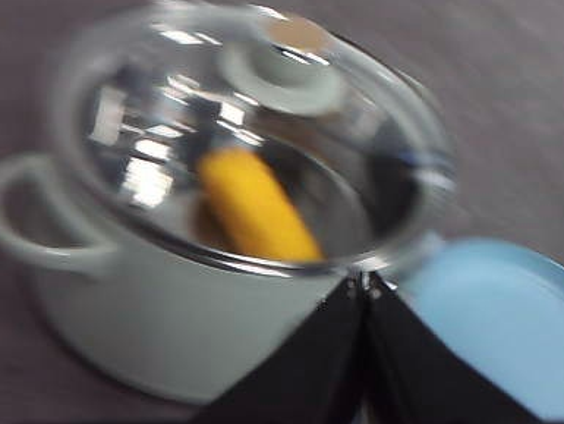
The approach depth from the fingertips to the corn at x=260, y=207 is about 0.255 m.
The horizontal offset in the image from the tool tip to the corn at x=260, y=207 is 0.063 m to the left.
For the fingers to line up with the steamer at x=207, y=248, the hand should shift 0.069 m to the left.
The forward distance from the fingertips along the gripper's axis to the steamer at x=207, y=248 is 0.150 m.
